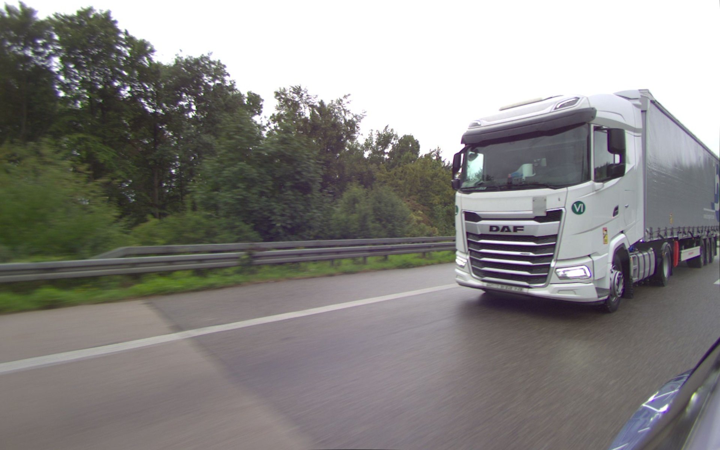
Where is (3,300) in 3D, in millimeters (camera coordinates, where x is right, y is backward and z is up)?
(-5693, -6017, -1244)

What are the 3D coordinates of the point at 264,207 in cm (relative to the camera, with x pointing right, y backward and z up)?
(-332, -1361, 45)

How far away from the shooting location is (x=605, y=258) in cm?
572

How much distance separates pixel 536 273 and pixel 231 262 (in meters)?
6.57

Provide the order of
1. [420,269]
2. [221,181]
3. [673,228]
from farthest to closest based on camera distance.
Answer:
[221,181] > [420,269] > [673,228]

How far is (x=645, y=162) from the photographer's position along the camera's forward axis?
718 cm

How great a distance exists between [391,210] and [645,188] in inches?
490

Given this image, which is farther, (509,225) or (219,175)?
(219,175)

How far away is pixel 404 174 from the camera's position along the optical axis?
37.5 meters

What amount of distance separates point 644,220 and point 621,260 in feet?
5.33

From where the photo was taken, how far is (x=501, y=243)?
6.59 meters

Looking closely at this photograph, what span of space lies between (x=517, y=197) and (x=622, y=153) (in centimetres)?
194

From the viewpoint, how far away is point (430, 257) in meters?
13.9

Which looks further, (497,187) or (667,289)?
(667,289)

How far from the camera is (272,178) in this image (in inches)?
637

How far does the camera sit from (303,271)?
10038mm

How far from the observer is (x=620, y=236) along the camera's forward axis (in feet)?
20.3

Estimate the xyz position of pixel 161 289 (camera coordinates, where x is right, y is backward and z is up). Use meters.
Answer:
(-3.89, -7.45, -1.33)

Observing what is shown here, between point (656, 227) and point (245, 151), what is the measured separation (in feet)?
42.4

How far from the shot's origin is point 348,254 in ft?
36.9

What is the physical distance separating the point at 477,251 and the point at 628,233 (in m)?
2.47

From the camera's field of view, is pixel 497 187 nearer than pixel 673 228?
Yes

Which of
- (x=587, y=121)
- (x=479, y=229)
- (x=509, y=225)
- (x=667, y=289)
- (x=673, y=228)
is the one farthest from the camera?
(x=673, y=228)
